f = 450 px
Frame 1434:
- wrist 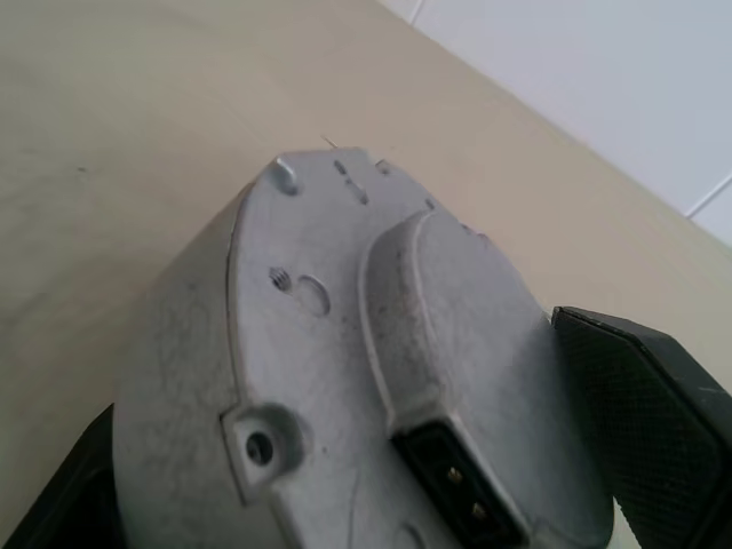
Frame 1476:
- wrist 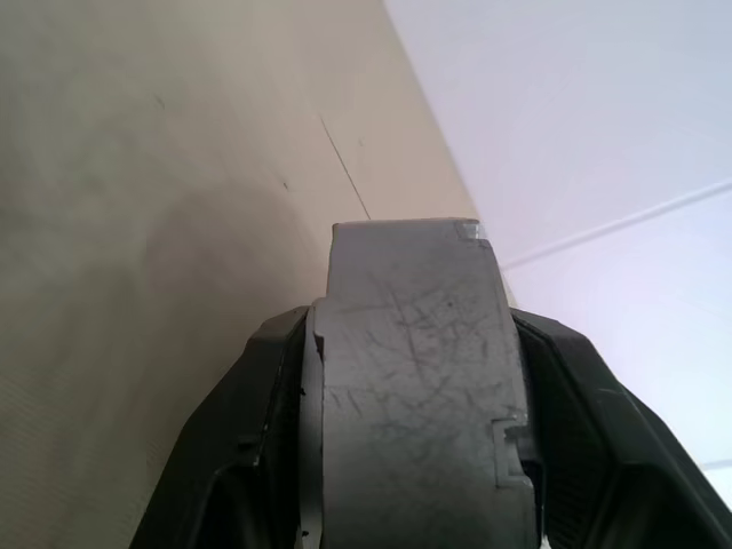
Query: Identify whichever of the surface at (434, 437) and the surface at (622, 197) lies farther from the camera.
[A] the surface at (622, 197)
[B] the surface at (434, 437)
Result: A
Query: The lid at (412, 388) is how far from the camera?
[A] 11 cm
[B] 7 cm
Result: B
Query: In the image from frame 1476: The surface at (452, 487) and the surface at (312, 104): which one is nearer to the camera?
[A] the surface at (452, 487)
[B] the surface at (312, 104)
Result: A
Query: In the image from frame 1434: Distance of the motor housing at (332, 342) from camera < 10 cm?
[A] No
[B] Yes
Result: B
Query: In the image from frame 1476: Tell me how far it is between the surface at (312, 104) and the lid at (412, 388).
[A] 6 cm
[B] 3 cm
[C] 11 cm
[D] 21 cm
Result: D
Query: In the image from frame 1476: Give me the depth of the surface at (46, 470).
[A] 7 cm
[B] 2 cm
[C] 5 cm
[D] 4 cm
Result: A
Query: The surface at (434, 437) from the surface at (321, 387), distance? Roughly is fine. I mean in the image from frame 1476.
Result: 2 cm
